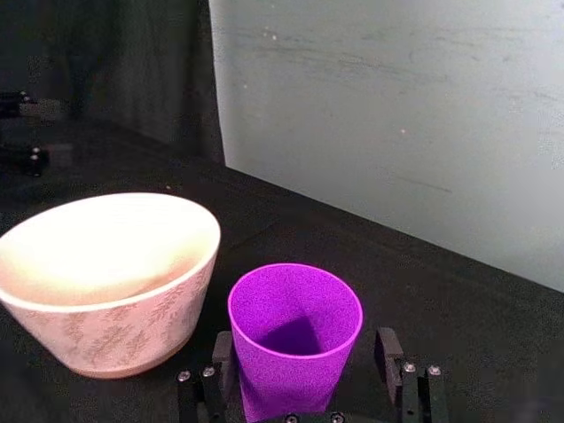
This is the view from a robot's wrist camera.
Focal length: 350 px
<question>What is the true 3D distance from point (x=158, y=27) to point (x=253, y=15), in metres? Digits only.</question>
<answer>0.223</answer>
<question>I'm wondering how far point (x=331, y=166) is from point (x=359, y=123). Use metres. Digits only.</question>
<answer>0.121</answer>
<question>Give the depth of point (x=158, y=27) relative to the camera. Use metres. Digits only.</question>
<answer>0.805</answer>
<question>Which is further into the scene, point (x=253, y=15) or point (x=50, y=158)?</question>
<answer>point (x=253, y=15)</answer>
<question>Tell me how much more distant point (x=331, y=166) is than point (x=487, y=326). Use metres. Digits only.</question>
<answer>0.511</answer>
